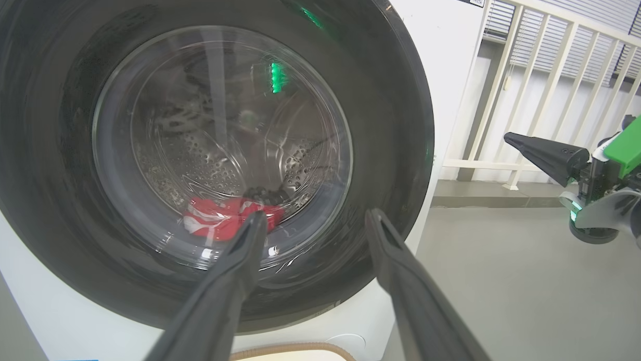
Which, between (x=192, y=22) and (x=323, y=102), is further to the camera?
(x=323, y=102)

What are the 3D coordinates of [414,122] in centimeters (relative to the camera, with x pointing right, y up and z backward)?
(10.5, 6.5, -28.4)

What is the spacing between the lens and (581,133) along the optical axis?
5.253 ft

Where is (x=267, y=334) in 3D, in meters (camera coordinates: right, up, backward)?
(-0.089, -0.262, -0.423)

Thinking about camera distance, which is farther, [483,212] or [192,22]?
[483,212]

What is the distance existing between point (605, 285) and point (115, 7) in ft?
4.96

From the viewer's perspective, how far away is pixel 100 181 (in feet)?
0.96

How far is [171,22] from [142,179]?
221 mm

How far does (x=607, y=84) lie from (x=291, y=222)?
2252 millimetres

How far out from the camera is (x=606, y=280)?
888 millimetres

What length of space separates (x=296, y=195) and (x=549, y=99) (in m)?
1.75

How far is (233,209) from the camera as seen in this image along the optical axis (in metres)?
0.42

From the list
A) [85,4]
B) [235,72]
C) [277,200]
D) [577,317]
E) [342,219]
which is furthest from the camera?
[577,317]

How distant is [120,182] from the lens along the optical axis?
306 mm

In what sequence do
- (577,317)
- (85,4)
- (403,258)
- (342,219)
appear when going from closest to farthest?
(403,258)
(85,4)
(342,219)
(577,317)

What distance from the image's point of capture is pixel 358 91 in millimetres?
276

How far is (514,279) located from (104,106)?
1.18 m

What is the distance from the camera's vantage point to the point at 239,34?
25.6 cm

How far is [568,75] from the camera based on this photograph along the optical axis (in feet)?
4.65

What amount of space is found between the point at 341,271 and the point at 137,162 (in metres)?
0.32

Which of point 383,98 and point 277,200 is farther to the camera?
point 277,200

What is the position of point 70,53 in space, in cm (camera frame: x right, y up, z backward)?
(-22.4, 11.4, -22.3)

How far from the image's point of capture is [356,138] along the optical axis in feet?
0.99
